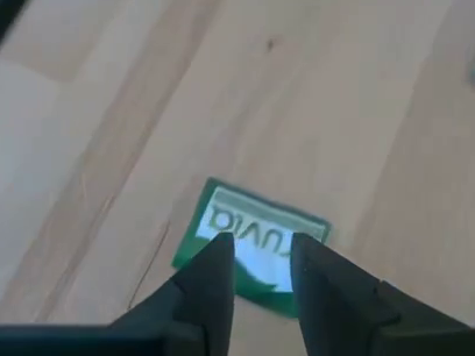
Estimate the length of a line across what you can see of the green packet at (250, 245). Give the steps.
Actual size ≈ 3.6 cm
Edges: (236, 283), (269, 200)
Size in the image = √((269 − 236)² + (283 − 200)²) = 89 px
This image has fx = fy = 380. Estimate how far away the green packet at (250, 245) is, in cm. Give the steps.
Depth = focal length × actual size / size in the image = 380 × 3.6 / 89 = 15.4 cm
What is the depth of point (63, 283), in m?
0.155
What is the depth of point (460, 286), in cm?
13.9
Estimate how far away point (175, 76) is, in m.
0.170
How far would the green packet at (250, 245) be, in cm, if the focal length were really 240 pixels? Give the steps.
Depth = focal length × actual size / size in the image = 240 × 3.6 / 89 = 9.7 cm
